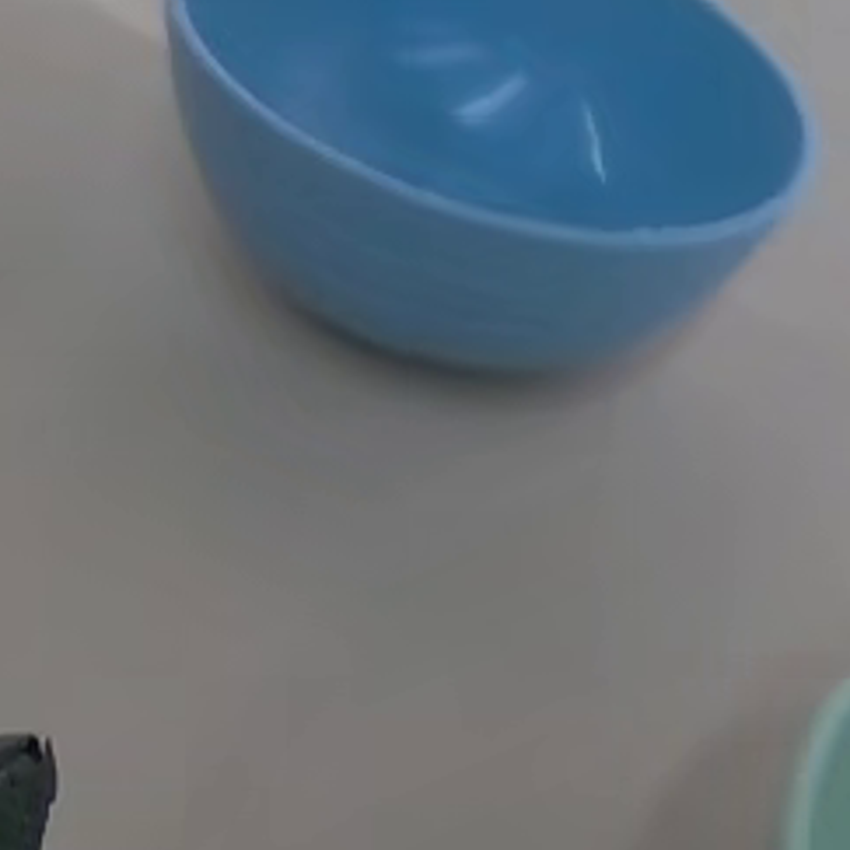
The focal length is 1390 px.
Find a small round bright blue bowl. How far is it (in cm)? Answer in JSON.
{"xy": [491, 141], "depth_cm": 31.9}
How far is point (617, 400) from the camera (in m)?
0.307
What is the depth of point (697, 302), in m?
0.265
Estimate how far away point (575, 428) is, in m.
0.298
